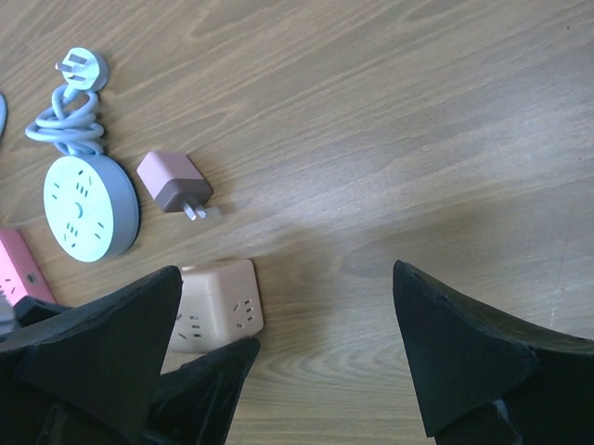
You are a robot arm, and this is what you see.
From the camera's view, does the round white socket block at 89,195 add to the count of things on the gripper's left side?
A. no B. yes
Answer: B
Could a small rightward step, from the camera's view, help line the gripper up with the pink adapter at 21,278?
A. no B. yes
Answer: A
